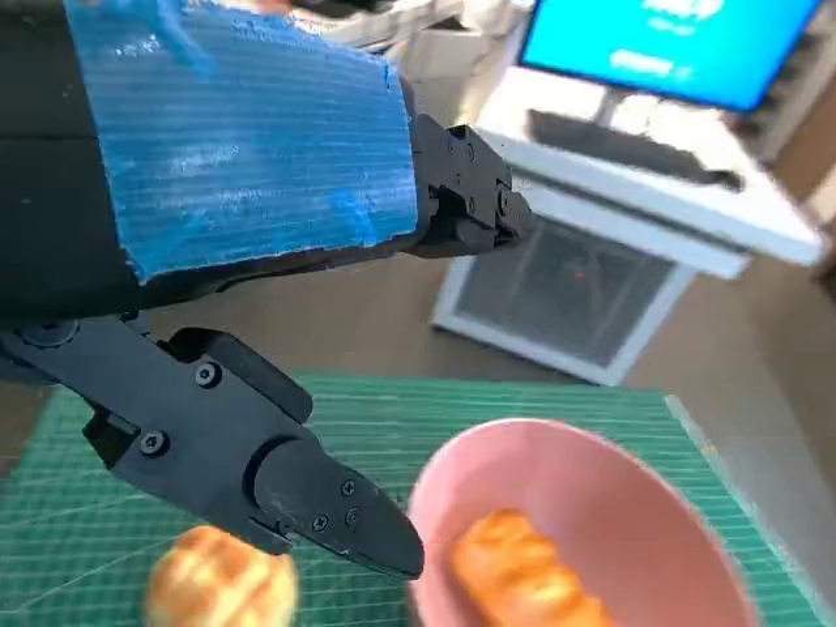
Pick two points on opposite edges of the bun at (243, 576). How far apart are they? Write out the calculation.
True size: about 7.5 cm
Edge pixels: (150, 576), (295, 576)
Size in the image = 295 - 150 = 145 px
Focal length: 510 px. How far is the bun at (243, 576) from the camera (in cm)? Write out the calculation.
Depth = focal length * true size / size in the image = 510 * 7.5 / 145 = 26.4 cm
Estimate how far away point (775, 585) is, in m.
0.405
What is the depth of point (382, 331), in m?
1.612
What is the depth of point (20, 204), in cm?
5.0
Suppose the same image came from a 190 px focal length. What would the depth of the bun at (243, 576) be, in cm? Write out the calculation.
Depth = focal length * true size / size in the image = 190 * 7.5 / 145 = 9.8 cm
